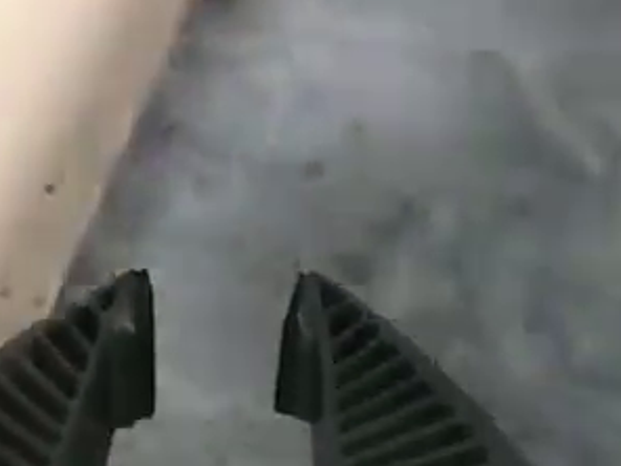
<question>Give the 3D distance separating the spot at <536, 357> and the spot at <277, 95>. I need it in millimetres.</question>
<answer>Roughly 69 millimeters.</answer>
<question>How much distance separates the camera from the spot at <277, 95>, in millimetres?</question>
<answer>Roughly 189 millimeters from the viewpoint.</answer>
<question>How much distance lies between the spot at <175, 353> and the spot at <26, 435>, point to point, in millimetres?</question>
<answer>My estimate is 83 millimeters.</answer>
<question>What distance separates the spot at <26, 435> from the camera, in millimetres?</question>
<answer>The spot at <26, 435> sits about 97 millimeters away.</answer>
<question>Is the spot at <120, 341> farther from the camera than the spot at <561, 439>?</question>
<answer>No.</answer>
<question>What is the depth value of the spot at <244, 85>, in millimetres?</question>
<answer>It's about 189 millimeters away.</answer>
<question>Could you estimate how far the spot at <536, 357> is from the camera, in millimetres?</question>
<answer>Roughly 186 millimeters from the viewpoint.</answer>
